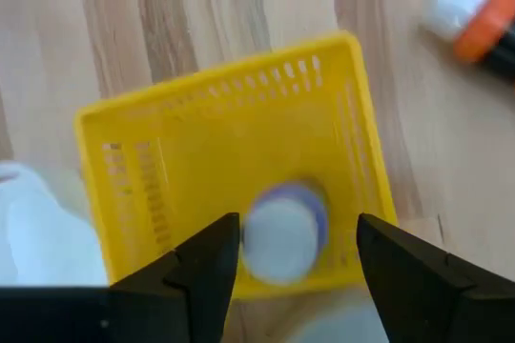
To place the yellow basket at pixel (128, 191) at the purple paint bottle at pixel (284, 229), the robot would have to move it horizontally to the right in the image.
Keeping the gripper fixed, to line up with it the orange paint bottle at pixel (504, 38) would have to be pushed in this view to the left.
toward the purple paint bottle at pixel (284, 229), the camera-relative depth direction for the orange paint bottle at pixel (504, 38): closer
the depth move for the purple paint bottle at pixel (284, 229) to reach the yellow basket at pixel (128, 191), relative to the camera, is farther
